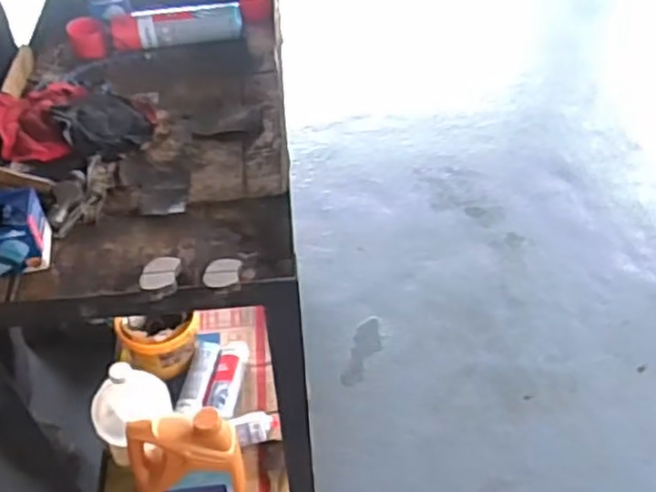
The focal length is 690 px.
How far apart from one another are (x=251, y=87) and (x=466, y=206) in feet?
3.367

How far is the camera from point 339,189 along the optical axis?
7.022ft

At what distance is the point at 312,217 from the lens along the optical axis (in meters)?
2.119

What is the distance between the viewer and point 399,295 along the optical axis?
1774mm

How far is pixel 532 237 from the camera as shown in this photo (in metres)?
1.982

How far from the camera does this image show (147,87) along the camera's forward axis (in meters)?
1.206

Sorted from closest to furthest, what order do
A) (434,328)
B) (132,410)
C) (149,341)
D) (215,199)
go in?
(215,199) < (132,410) < (149,341) < (434,328)

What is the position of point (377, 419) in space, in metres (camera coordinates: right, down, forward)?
(0.118, 0.413, 1.639)

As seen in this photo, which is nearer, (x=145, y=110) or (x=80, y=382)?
(x=145, y=110)

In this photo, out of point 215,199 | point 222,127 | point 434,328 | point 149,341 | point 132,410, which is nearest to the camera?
point 215,199

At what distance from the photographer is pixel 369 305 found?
5.824 feet

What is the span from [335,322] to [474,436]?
0.437 m

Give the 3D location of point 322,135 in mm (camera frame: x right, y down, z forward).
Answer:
(-16, -369, 2308)

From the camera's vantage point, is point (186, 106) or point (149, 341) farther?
point (149, 341)

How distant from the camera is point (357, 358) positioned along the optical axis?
67.89 inches

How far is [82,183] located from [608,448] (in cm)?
131.3

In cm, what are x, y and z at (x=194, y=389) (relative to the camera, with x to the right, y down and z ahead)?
(-29.5, 31.8, 155.2)

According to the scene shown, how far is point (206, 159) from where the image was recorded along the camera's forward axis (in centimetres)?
107.3

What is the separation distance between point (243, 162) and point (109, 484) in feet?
2.609

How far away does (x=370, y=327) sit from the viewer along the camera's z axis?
175.6cm

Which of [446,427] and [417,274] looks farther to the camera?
[417,274]

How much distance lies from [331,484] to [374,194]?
2.925 ft

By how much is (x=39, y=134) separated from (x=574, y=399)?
1310 mm
